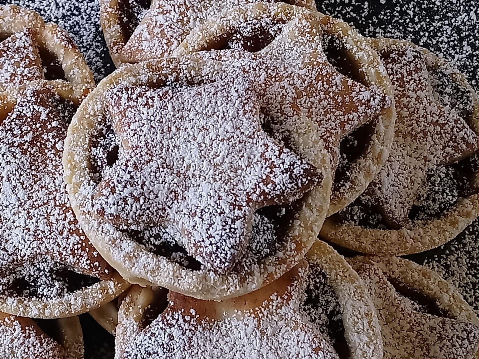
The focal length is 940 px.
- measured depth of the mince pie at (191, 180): 251 millimeters
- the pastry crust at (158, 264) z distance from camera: 250 millimeters
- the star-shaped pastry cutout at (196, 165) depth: 252 millimeters
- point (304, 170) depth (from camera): 247 millimeters
